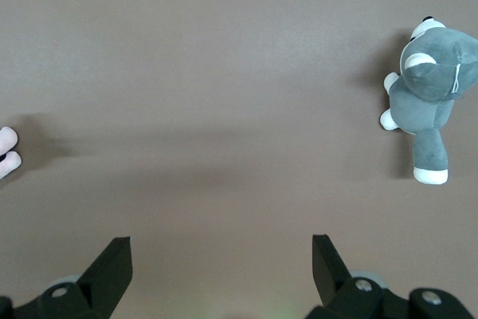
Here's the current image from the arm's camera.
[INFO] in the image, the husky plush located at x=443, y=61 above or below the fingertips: above
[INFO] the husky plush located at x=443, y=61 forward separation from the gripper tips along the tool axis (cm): 29.5
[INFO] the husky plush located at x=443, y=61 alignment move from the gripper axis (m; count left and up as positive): (-0.306, 0.124)
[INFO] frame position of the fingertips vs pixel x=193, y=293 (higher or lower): higher
